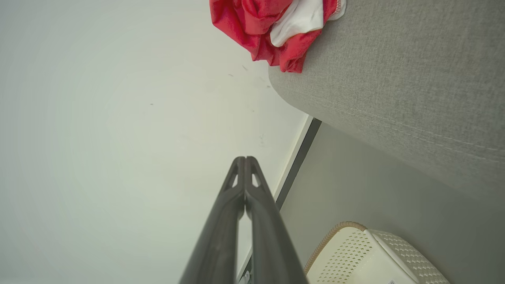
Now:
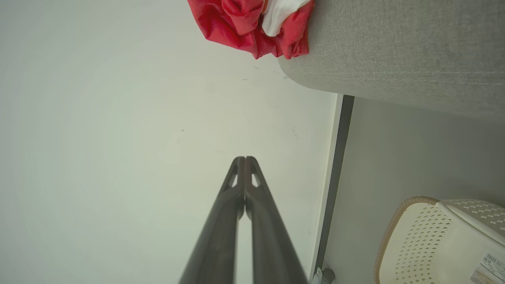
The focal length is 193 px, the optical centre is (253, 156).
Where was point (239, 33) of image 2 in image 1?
[247, 31]
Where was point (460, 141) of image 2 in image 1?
[392, 185]
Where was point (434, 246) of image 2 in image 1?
[352, 267]
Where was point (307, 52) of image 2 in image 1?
[300, 71]
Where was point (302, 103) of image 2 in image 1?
[275, 114]
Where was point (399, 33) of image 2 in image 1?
[382, 83]
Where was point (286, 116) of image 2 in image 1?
[258, 122]
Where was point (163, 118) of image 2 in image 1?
[133, 83]
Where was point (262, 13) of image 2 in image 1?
[274, 22]
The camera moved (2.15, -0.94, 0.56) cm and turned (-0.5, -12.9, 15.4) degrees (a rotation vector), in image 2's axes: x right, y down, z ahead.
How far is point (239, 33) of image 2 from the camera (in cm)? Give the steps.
Same point in image 1: (247, 31)
Lens distortion: small
Without the rotation = (247, 31) rotated by (0.5, 12.9, -15.4) degrees = (257, 29)
Parallax in x = 257 - 239 = 18 px
Pixels from centre = 257 - 253 = 4 px
Depth = (focal length × move right - pixels from centre × move ahead) / parallax = (193 × 2.15 - 4 × 0.56) / 18 = (414.95 - 2.24) / 18 = 412.71 / 18 = 22.9 cm
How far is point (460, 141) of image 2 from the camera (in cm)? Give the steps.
Same point in image 1: (392, 185)
Lens distortion: too large to triangulate
Depth by eye ≈ 37.4 cm
